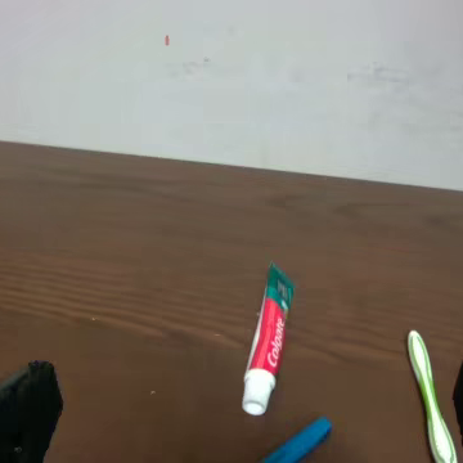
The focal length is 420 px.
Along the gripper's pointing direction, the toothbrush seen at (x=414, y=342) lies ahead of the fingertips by 7.2 in.
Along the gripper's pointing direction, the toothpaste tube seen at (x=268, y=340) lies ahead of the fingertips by 6.6 in.
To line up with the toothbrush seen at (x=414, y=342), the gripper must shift right.
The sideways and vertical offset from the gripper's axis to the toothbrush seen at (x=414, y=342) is 5.1 in to the right and 5.8 in down.
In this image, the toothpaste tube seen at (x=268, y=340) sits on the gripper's right.
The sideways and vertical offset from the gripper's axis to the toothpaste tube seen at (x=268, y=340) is 0.6 in to the right and 5.2 in down.
